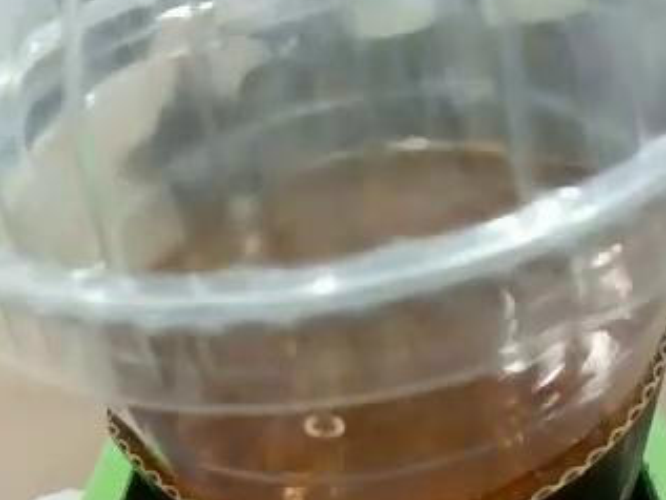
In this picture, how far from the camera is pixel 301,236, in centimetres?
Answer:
~7.3 cm
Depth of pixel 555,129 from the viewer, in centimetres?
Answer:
~7.2 cm
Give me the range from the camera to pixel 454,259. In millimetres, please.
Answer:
~66 mm
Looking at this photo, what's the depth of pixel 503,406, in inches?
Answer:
~3.1 in
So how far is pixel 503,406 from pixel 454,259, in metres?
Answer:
~0.022 m
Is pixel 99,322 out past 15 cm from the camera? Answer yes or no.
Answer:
no
